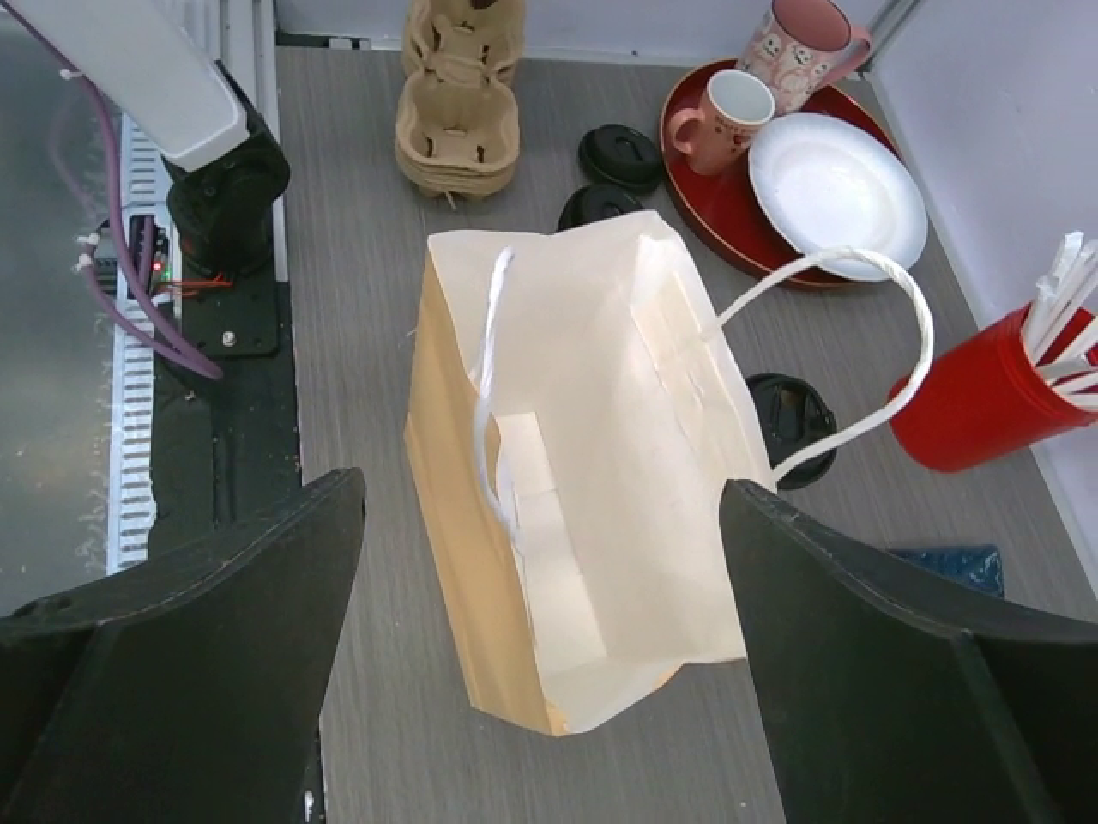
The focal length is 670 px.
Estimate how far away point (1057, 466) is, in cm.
68.3
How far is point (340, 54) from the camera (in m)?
0.664
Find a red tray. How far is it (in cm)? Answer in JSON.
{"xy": [717, 206], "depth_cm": 69.6}
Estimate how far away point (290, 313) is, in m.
0.553
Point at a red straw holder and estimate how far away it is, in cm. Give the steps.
Pixel: (982, 404)
Edges: (951, 351), (1012, 451)
Size in the image = √((1012 − 951)² + (451 − 351)²) = 117 px
Real size ≈ 9.9 cm
Depth = focal length × real size / size in the image = 670 × 9.9 / 117 = 56.7 cm
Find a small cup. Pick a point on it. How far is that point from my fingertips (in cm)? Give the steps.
Where the fingertips would meet: at (538, 492), depth ≈ 14.9 cm
Small cup: at (738, 103), depth ≈ 66.0 cm
Ahead = object depth − fingertip depth = 66.0 − 14.9 = 51.1 cm
Right of the fingertips ≈ 18.8 cm
Down from the fingertips ≈ -32.1 cm
Total distance = √(ahead² + right² + down²) = √(51.1² + 18.8² + (-32.1)²) = 63.2 cm
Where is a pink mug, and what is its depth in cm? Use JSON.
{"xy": [798, 55], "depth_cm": 65.2}
